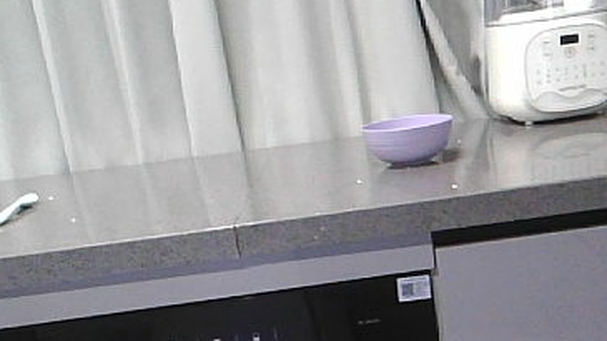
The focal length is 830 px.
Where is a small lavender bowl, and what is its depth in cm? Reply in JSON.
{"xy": [404, 140], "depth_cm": 113.9}
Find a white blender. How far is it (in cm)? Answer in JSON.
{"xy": [549, 17], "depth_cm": 135.3}
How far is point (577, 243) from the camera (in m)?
0.996
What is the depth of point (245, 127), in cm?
157.5
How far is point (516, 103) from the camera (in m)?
1.396
